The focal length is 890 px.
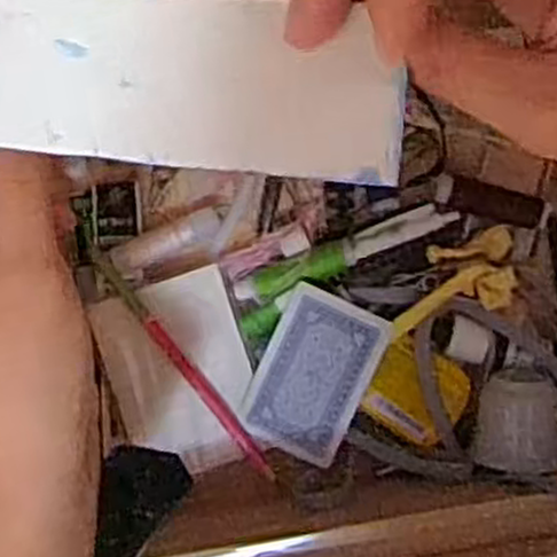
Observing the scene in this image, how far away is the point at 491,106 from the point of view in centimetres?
22.3

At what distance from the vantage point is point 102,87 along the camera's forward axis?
0.258 metres

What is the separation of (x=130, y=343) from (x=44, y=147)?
24.2 cm

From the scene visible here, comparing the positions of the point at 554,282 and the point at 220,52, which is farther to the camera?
the point at 554,282

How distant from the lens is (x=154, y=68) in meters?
0.249

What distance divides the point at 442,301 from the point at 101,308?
0.185 meters

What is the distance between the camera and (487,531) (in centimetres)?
46.4

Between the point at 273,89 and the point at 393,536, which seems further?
the point at 393,536

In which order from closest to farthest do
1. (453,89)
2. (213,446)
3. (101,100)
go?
(453,89) < (101,100) < (213,446)

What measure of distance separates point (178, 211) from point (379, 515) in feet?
0.646

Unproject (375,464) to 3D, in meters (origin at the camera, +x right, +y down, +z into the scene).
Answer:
(0.052, 0.099, 0.478)

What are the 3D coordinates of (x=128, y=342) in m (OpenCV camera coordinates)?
(-0.083, 0.035, 0.498)

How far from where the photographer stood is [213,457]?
46.9 centimetres

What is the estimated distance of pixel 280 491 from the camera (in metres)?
0.474

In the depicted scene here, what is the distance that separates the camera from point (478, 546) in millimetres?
465

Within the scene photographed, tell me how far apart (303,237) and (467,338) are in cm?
10.3

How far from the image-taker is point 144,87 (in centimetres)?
25.1

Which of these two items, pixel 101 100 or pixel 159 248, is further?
pixel 159 248

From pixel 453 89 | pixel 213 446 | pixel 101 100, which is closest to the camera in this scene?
pixel 453 89

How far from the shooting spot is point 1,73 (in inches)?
10.77

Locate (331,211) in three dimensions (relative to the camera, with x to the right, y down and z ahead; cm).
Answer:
(2.9, -3.7, 48.9)

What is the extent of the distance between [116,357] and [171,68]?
272mm

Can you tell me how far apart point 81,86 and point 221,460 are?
0.259 m
